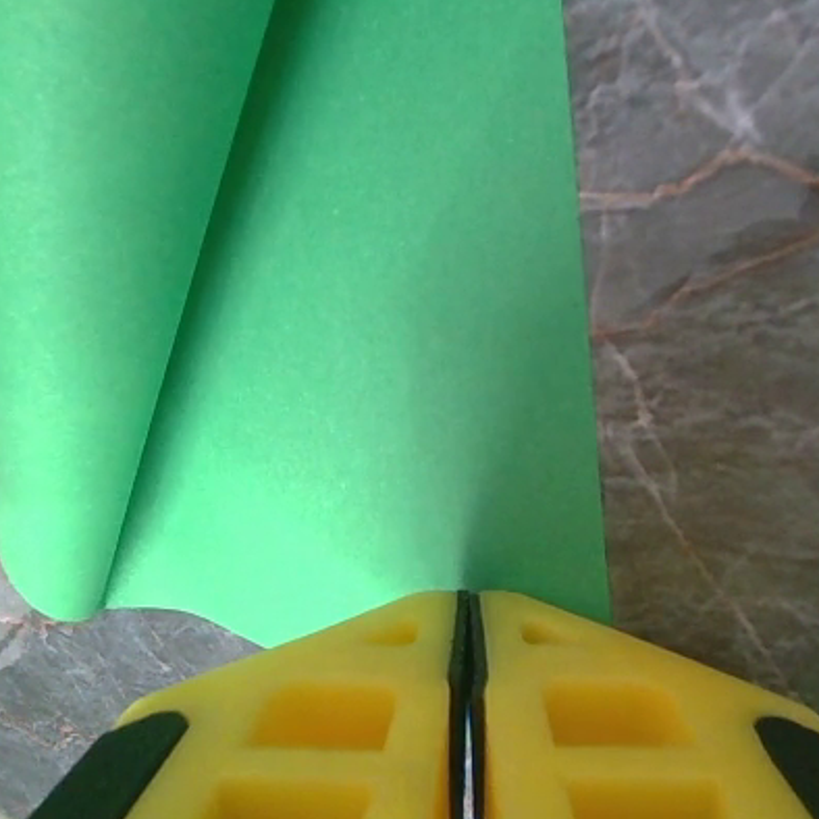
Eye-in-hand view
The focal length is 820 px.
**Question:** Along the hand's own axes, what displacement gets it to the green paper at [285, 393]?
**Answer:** left 2.2 centimeters, up 2.3 centimeters, forward 1.3 centimeters

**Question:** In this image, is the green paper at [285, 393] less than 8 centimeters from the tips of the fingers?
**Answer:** yes

